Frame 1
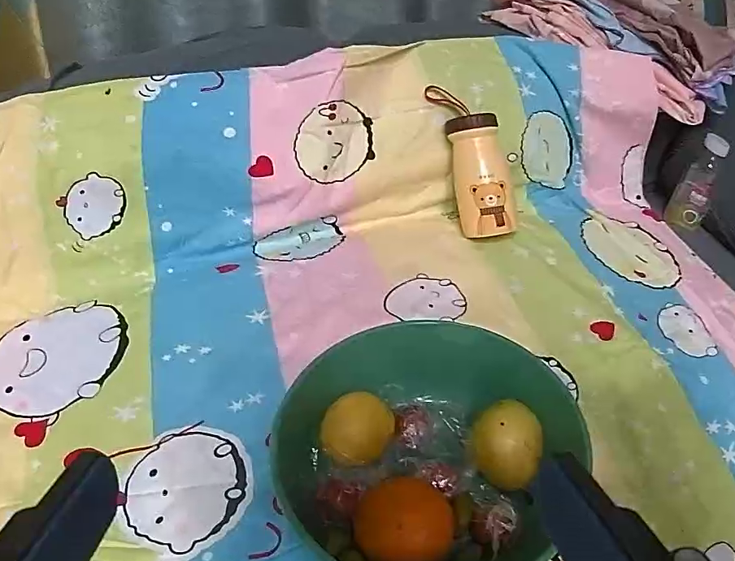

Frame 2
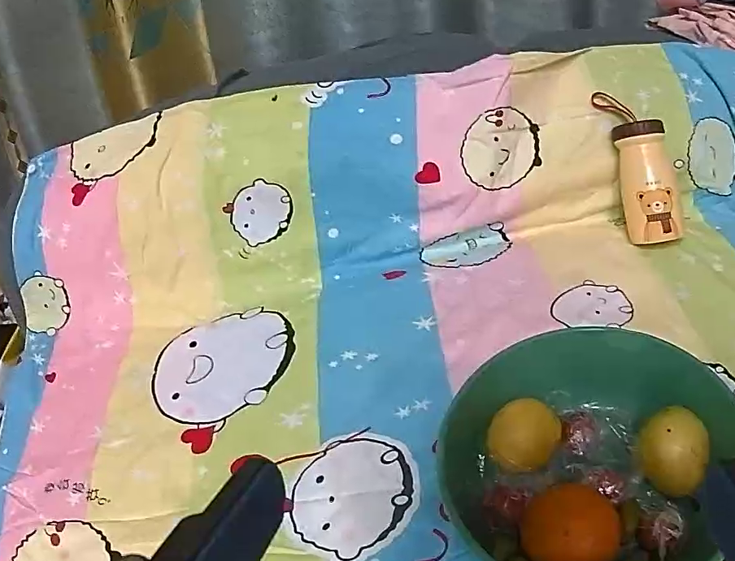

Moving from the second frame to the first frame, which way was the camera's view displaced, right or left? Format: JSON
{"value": "right"}
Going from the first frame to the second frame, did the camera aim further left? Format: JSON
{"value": "yes"}
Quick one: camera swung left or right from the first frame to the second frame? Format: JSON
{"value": "left"}
